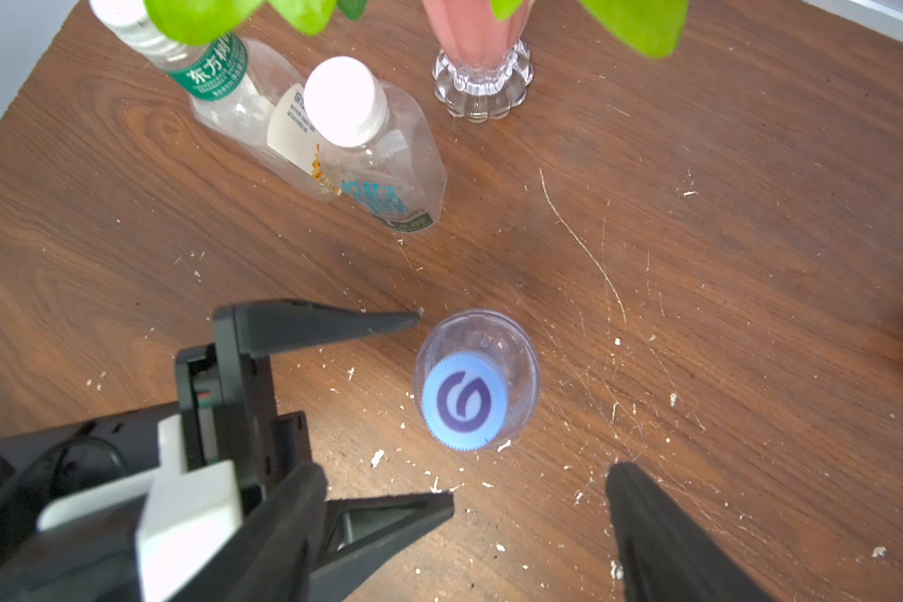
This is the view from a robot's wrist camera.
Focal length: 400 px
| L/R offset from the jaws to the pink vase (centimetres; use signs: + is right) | 2.5 |
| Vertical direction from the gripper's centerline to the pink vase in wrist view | up |
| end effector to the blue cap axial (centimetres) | 5.0 |
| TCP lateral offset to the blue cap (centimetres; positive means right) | 0.6 |
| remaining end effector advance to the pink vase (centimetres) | 29.5 |
